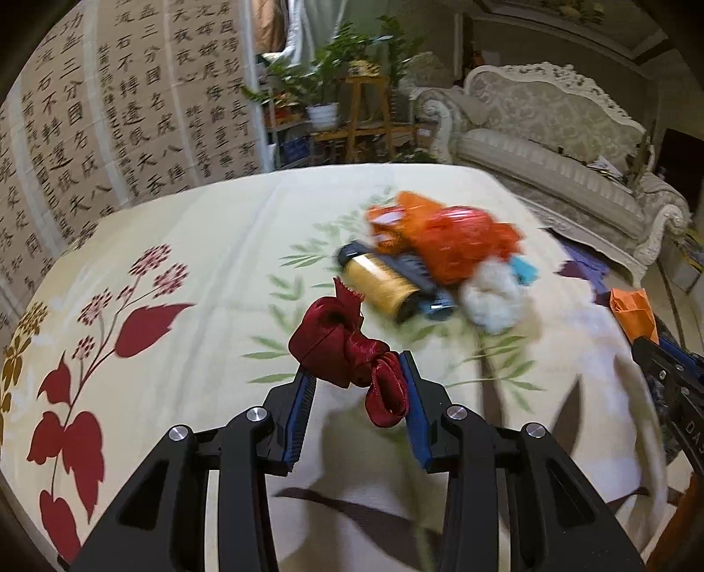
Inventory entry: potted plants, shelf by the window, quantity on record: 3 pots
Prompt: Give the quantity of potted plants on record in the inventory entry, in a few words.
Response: 3 pots

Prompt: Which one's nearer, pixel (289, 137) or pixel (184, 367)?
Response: pixel (184, 367)

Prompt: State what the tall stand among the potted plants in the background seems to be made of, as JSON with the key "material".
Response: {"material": "wood"}

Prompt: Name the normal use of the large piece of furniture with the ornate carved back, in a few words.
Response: Sitting and relaxing

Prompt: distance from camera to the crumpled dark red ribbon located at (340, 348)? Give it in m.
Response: 0.104

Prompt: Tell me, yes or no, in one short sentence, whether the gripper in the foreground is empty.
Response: No, the gripper is holding something.

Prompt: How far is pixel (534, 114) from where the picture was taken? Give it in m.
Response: 1.316

